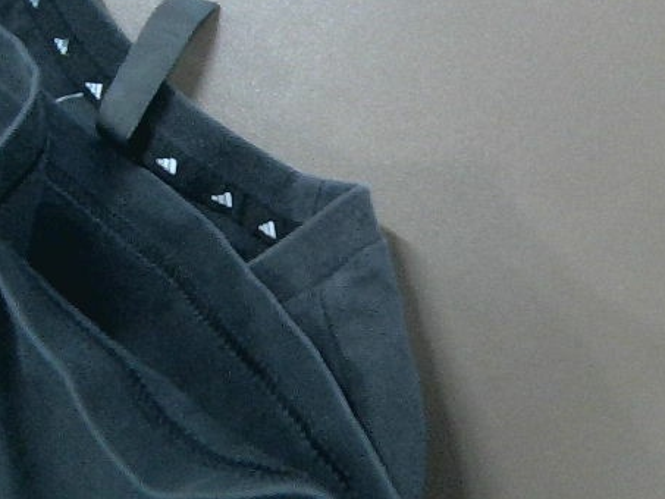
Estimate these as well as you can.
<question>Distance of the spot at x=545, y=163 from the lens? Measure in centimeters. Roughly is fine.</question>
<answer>20 centimeters.</answer>
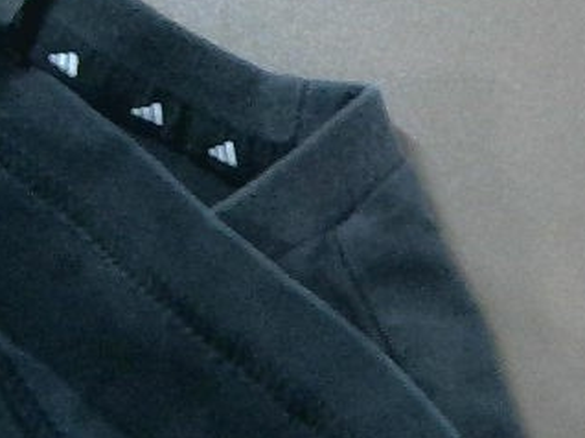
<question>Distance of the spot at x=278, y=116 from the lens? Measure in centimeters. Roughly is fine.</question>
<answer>17 centimeters.</answer>
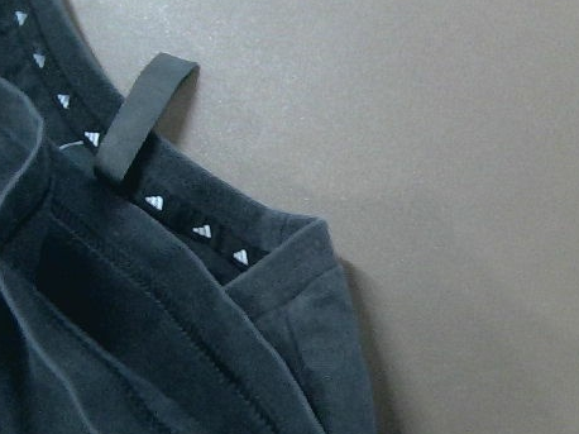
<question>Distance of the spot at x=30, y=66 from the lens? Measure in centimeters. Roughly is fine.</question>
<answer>23 centimeters.</answer>
